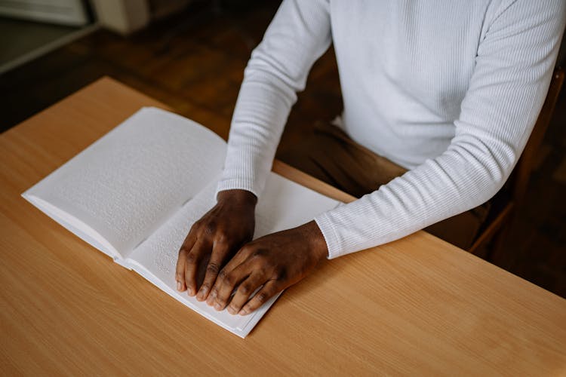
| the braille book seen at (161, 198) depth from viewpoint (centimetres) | 112.9 |
